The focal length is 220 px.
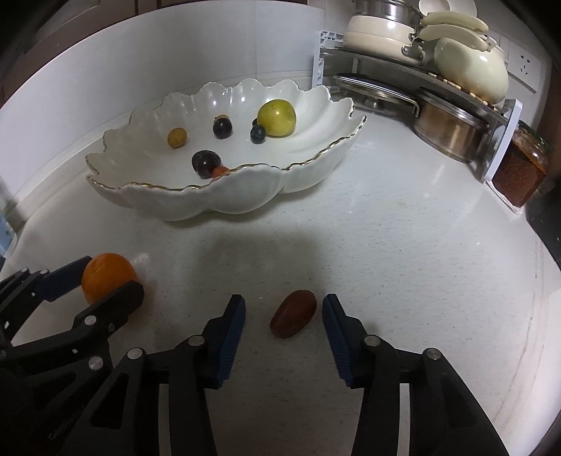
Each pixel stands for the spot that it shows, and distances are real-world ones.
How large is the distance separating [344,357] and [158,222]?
179 millimetres

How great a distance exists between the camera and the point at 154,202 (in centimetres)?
10.9

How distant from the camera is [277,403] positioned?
0.302 feet

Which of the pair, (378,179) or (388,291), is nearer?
(388,291)

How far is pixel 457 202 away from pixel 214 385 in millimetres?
292

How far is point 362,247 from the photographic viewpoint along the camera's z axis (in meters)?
0.157

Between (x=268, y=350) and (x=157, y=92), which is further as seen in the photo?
(x=157, y=92)

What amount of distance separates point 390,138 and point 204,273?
332 mm

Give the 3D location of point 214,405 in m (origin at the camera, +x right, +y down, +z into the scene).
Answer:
(-0.038, 0.091, 0.089)

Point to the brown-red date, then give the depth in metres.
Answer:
(293,319), 0.112 metres

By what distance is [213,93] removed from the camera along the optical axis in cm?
25.7

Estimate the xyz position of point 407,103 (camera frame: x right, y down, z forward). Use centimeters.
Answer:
(23.0, -25.6, 29.3)

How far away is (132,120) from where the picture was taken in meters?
0.196

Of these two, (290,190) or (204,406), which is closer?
(204,406)

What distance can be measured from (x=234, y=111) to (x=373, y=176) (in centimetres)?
21.6

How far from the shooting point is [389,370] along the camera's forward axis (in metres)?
0.057

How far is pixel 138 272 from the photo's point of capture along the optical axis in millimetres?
139

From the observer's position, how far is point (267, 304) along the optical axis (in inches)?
5.09
